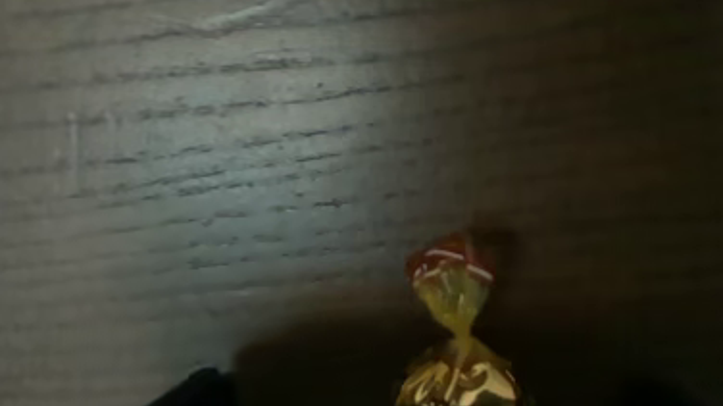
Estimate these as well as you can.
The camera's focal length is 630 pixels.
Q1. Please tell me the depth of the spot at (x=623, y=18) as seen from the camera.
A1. Its depth is about 89 mm.

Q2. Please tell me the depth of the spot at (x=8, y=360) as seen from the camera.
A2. Its depth is about 114 mm.

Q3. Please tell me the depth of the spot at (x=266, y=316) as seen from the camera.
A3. Its depth is about 105 mm.

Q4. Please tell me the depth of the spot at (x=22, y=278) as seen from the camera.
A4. Its depth is about 111 mm.

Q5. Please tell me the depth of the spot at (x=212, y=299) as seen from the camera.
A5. Its depth is about 106 mm.

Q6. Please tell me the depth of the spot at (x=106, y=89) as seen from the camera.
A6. Its depth is about 103 mm.

